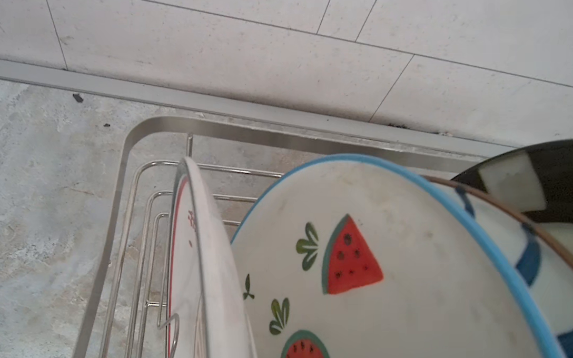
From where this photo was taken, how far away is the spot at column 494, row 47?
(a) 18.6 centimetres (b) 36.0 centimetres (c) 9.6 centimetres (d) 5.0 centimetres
(b)
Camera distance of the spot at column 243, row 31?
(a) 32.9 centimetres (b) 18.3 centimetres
(a)
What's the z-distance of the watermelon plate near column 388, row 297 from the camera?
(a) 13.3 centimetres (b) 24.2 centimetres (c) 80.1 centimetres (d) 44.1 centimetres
(a)
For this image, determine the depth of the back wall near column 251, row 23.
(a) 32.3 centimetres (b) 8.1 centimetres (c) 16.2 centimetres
(a)
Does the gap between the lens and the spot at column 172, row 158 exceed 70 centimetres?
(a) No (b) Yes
(a)
